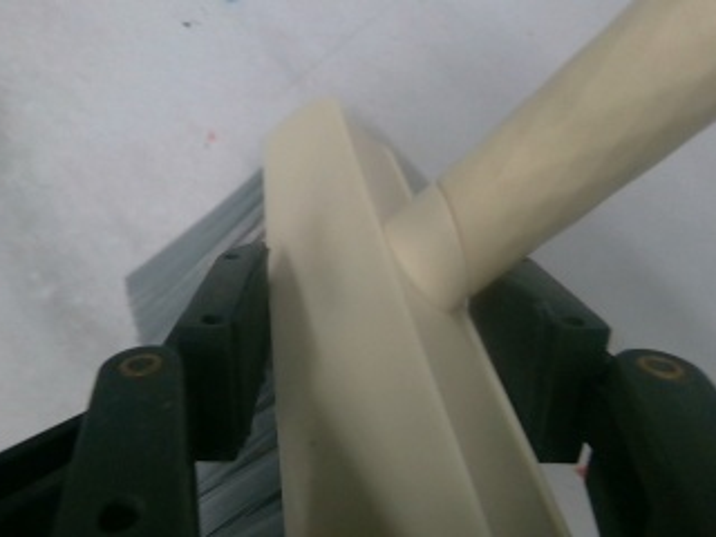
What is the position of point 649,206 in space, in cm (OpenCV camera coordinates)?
(9.1, -1.9, 15.6)

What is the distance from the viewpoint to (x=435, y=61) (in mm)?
171

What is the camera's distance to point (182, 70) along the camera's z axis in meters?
0.179

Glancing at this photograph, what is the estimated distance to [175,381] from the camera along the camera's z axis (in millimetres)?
65

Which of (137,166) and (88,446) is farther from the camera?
(137,166)

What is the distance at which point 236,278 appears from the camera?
0.088m

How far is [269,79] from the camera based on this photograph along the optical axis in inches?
6.90

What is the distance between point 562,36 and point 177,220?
14.7 centimetres

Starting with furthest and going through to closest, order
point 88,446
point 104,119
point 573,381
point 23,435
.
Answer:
point 104,119 → point 23,435 → point 573,381 → point 88,446

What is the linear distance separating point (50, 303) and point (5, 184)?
0.052 meters

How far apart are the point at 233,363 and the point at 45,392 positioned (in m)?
0.125

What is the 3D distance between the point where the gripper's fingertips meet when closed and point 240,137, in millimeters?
91

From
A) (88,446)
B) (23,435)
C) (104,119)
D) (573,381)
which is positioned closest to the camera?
(88,446)

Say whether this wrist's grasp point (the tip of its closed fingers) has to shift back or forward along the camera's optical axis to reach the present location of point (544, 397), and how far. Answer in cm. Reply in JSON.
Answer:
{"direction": "back", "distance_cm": 3.3}

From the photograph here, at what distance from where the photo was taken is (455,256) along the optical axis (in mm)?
84

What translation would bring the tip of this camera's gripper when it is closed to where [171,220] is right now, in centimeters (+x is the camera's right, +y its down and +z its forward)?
(-6.8, -2.3, 5.5)

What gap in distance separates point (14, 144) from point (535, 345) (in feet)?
0.651

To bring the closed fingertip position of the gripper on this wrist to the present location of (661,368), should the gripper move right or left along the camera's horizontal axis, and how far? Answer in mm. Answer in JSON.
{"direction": "right", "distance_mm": 41}

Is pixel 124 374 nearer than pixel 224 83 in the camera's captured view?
Yes

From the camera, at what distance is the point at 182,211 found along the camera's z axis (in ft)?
0.551

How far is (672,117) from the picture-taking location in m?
0.069

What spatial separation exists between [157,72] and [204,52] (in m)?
0.020

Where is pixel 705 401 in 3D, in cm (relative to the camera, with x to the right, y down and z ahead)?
(4.5, 1.7, 6.5)

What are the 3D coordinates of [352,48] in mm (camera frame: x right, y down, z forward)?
(-2, -79, 175)

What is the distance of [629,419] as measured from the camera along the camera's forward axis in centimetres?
6.5

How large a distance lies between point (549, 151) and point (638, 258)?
0.098 meters
